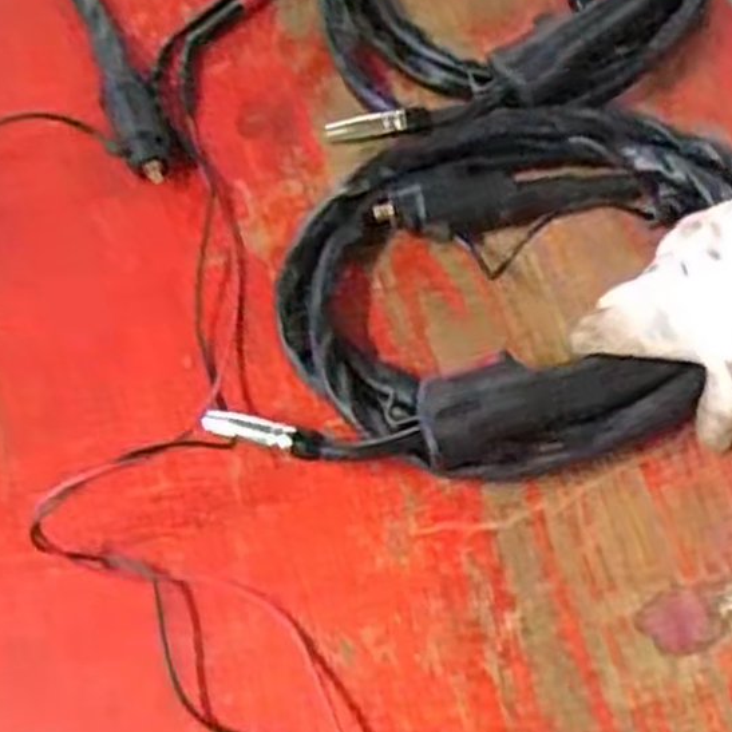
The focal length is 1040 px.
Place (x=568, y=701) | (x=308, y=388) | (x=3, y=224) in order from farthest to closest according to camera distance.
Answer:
(x=3, y=224) → (x=308, y=388) → (x=568, y=701)

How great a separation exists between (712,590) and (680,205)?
0.801 feet

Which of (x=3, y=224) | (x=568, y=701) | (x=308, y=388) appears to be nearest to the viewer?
(x=568, y=701)

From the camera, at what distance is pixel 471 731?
537 mm

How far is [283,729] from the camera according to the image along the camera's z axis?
546 millimetres

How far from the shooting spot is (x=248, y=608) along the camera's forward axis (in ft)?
1.886

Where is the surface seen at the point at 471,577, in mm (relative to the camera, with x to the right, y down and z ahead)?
(59, 116, 569)

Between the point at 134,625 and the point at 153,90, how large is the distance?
360 millimetres

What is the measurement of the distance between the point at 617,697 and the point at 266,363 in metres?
0.281

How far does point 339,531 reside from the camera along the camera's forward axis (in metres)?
0.589

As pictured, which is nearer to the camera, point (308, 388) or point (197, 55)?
point (308, 388)

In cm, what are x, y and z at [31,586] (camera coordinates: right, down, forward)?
(-18.4, 12.2, 59.4)

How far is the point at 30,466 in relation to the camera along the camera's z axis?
0.633 m

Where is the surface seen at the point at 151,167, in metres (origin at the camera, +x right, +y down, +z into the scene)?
(-0.138, -0.129, 0.688)

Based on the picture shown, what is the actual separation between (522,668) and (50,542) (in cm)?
27.0

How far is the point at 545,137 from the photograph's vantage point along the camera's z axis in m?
0.664

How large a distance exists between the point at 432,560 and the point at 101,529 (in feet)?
0.617

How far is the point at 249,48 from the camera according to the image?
2.438 feet

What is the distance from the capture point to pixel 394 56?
706mm

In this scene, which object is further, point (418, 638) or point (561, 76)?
point (561, 76)

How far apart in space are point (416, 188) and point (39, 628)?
336 mm

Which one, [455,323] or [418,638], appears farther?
[455,323]

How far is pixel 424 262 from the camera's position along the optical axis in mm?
656
